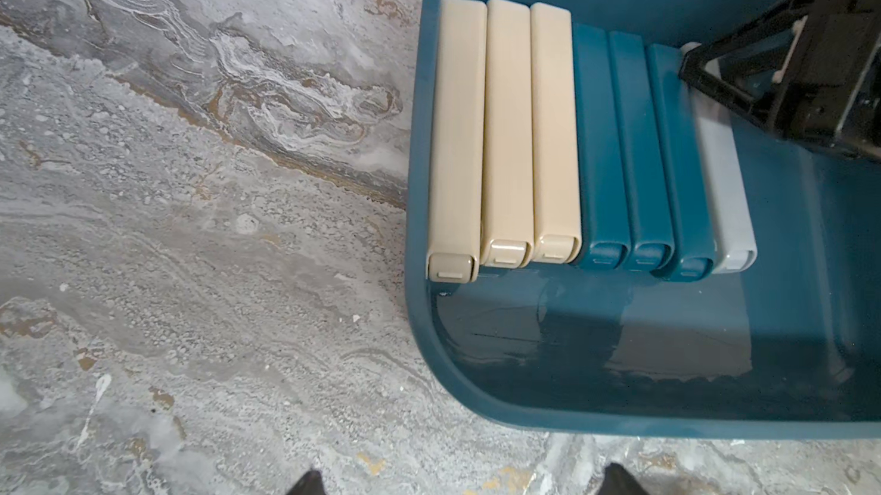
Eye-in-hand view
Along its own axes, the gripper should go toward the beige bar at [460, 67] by 0.003 m to the left and 0.075 m up.
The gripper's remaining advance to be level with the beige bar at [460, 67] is 0.162 m.
